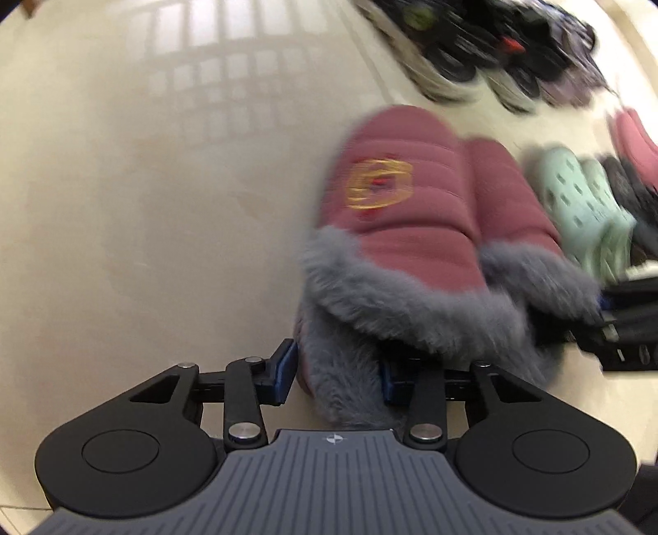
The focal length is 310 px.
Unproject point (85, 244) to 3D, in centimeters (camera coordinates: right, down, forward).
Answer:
(-16.7, -1.8, 15.5)

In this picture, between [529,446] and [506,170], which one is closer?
[529,446]

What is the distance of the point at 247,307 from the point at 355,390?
102mm

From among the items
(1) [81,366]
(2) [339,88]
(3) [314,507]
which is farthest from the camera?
(2) [339,88]

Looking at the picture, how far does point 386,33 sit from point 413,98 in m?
0.07

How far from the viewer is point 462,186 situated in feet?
0.48

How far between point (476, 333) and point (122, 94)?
0.873 ft

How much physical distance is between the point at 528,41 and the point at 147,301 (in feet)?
1.21

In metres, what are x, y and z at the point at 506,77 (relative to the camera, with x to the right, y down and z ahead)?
(0.166, -0.189, 0.225)

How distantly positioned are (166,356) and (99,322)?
5.4cm

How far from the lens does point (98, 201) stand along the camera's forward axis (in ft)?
0.52

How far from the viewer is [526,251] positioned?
0.13 meters

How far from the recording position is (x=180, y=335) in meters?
0.17

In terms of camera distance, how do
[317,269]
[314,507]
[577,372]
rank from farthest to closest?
[577,372] > [317,269] > [314,507]

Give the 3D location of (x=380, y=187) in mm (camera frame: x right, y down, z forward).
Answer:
(20, -39, 141)

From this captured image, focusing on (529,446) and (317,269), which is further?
(317,269)

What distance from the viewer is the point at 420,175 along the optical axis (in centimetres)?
14.3

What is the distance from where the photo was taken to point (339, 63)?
0.673ft

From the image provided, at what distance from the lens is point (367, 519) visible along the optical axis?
3.7cm

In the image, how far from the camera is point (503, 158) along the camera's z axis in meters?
0.18

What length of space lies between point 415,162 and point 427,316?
8.8cm

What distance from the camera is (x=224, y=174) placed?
182mm

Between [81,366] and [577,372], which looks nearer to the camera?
[81,366]
